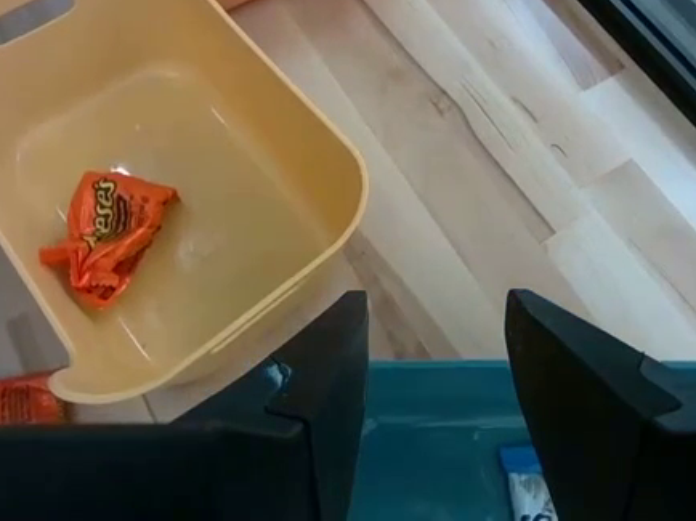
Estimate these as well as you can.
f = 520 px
The orange packet at [108, 233] lands on which side, right or left, if the image is flipped side-to-side?

Right

To tow the blue-and-white bar farther from the orange packet at [108, 233], which way should the robot drag it, left or right?

Right

If a printed copy of the photo were rotated by 180 degrees once, where would the blue-and-white bar be, right or left?

Left

